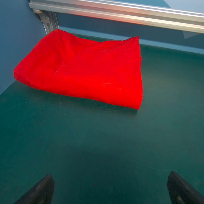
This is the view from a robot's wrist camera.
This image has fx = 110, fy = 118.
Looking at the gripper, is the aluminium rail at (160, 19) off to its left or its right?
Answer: right
